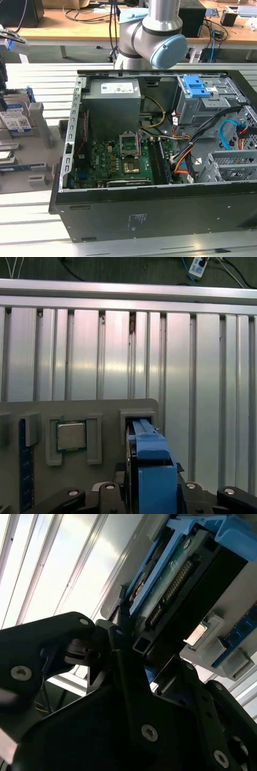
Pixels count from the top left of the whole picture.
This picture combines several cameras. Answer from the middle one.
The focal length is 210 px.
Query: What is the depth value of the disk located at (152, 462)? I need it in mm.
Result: 114
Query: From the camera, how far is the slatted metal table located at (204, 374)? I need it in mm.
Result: 275
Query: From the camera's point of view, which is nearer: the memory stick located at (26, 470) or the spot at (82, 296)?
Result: memory stick located at (26, 470)
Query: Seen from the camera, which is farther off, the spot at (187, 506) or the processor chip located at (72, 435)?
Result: processor chip located at (72, 435)
